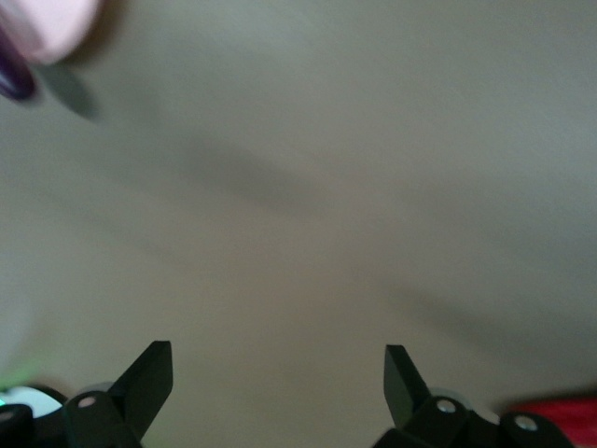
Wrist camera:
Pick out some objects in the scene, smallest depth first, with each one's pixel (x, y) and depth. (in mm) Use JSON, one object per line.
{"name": "red object", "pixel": [576, 417], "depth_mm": 327}
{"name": "white round object", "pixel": [48, 32], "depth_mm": 336}

